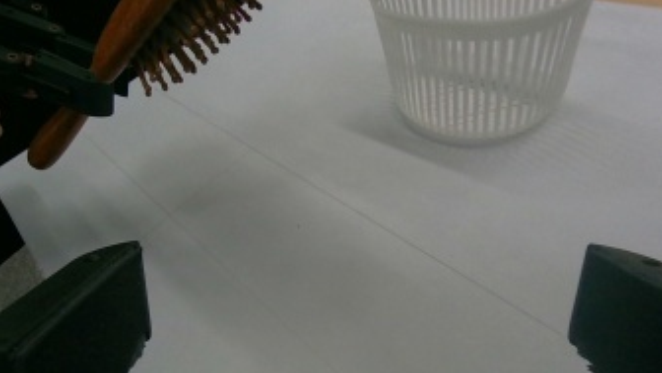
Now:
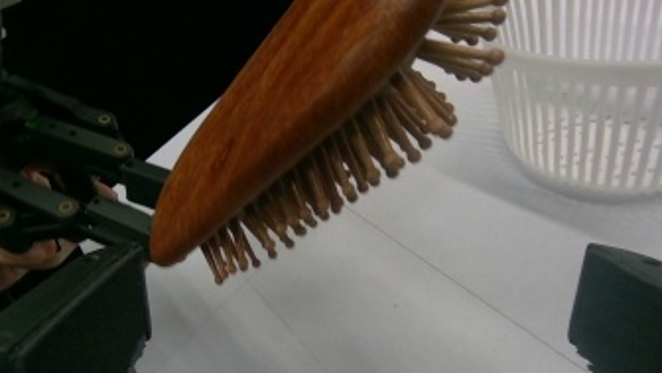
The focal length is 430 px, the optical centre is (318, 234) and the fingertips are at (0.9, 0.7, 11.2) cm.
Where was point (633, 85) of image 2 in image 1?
[485, 39]
